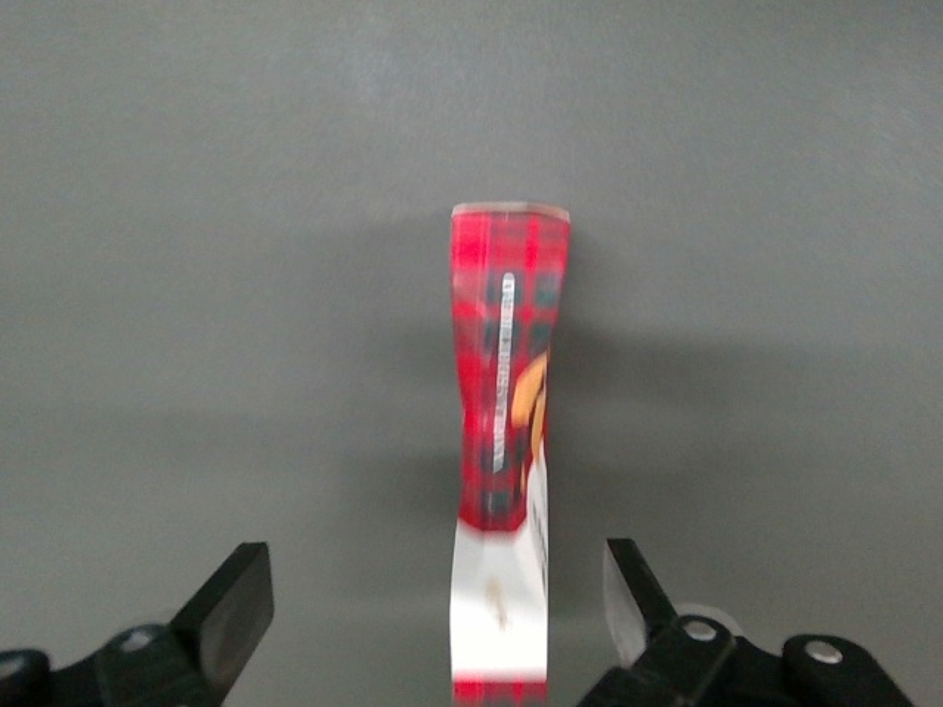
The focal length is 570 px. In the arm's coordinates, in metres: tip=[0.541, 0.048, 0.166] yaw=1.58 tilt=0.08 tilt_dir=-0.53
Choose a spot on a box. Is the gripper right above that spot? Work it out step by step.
Box: at (504, 414)
Spot straight below the gripper: (463, 388)
Error right in the image ~ 0.021 m
Error up in the image ~ 0.020 m, ignoring height (the point only appears below the landing spot because of the viewpoint)
Image right, in the arm's axes = (cos(yaw), sin(yaw)) = (cos(1.58), sin(1.58)) = (-0.009, 1.000)
Image up, in the arm's axes = (-sin(yaw), cos(yaw)) = (-1.000, -0.009)
Move = error right * image right + error up * image up = 0.021 * (-0.009, 1.000) + 0.020 * (-1.000, -0.009) = (-0.020, 0.021) m
Target = tip + move = (0.541, 0.048) + (-0.020, 0.021) = (0.521, 0.069) m
Length of the move = sqrt((-0.020)**2 + 0.021**2) = 0.029 m
Lined up (within 0.02 m)? 0.029 >= 0.02, so no
